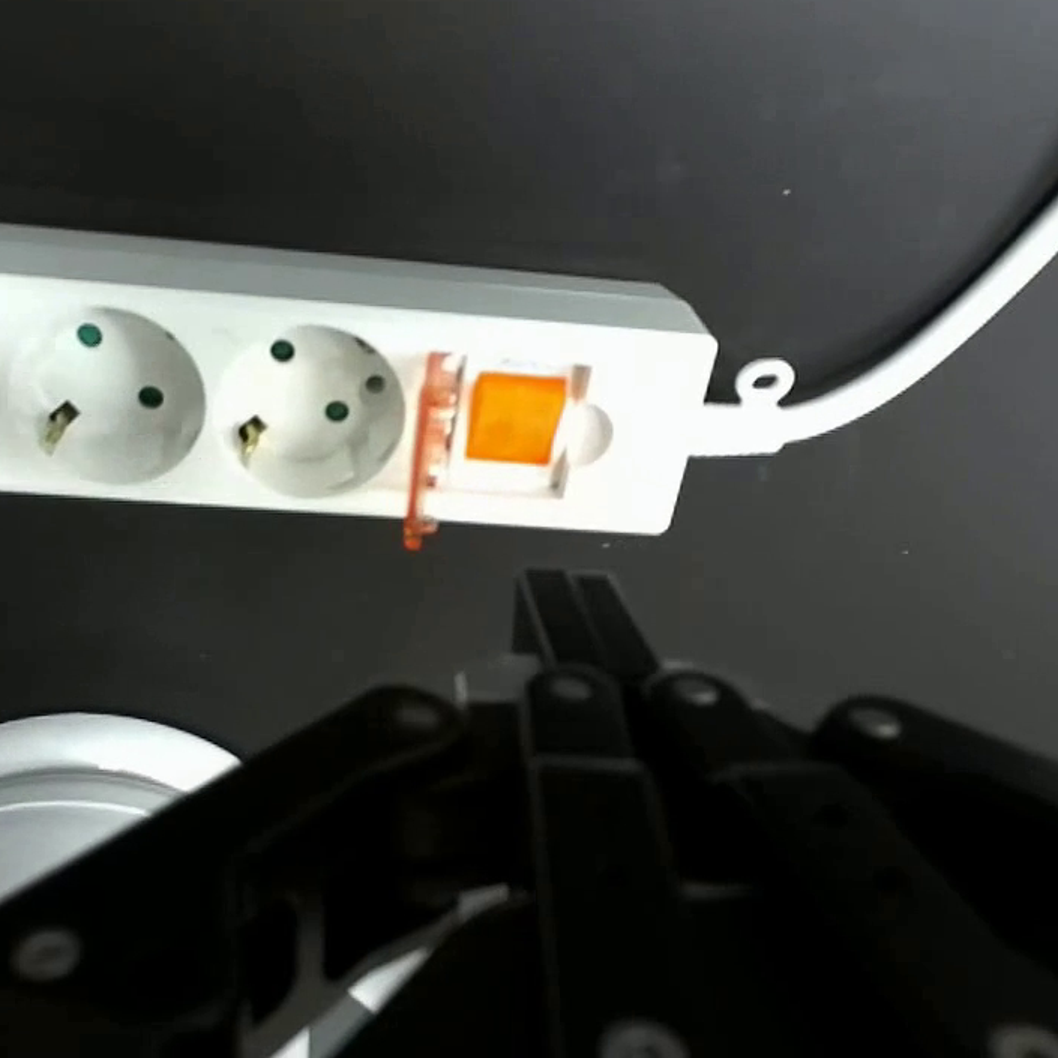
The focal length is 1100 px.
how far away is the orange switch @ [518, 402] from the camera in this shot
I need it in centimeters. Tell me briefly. The orange switch @ [518, 402] is at a depth of 23.5 centimeters.
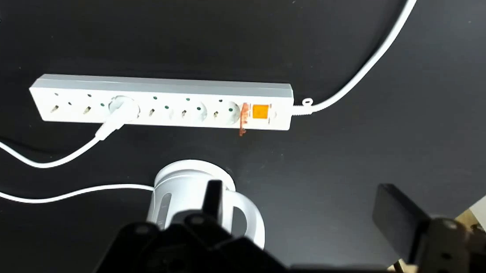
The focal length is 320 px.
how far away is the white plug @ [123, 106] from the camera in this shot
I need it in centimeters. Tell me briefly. The white plug @ [123, 106] is at a depth of 39.1 centimeters.
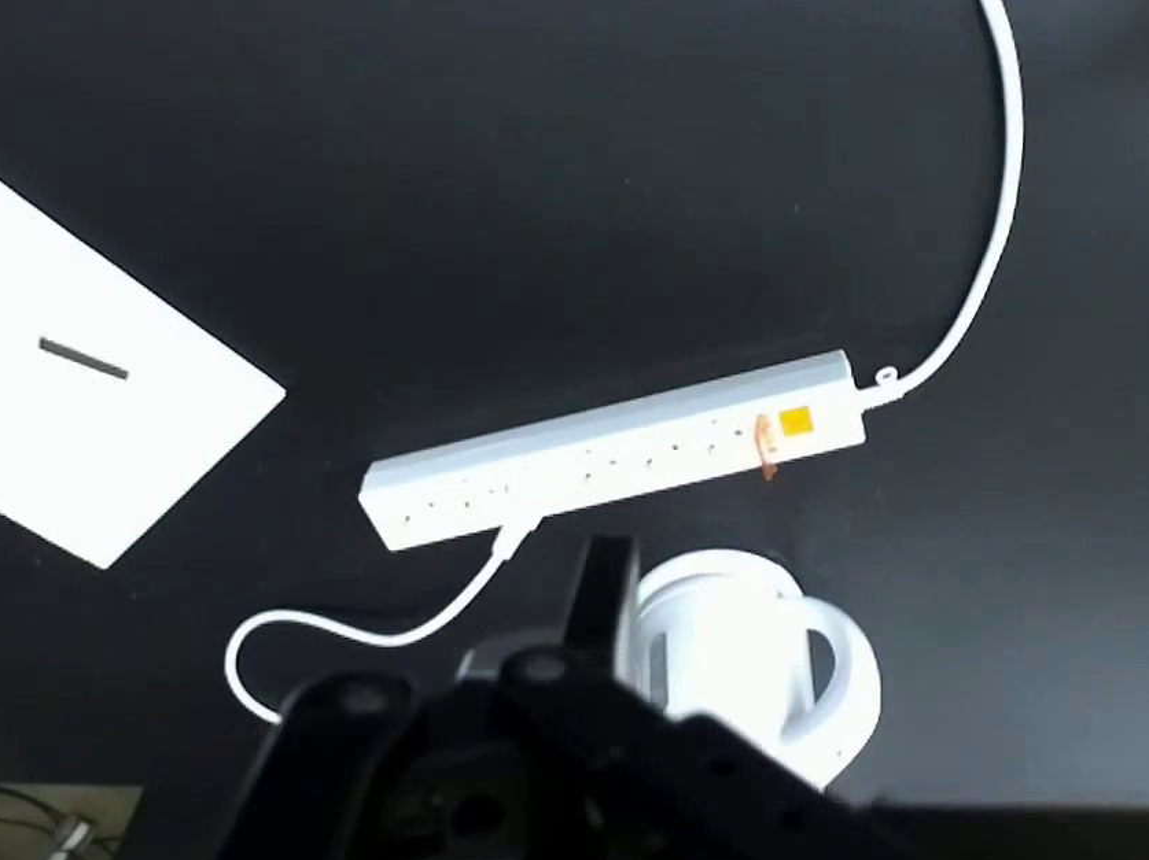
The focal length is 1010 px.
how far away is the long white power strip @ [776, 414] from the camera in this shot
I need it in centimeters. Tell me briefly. The long white power strip @ [776, 414] is at a depth of 62.0 centimeters.
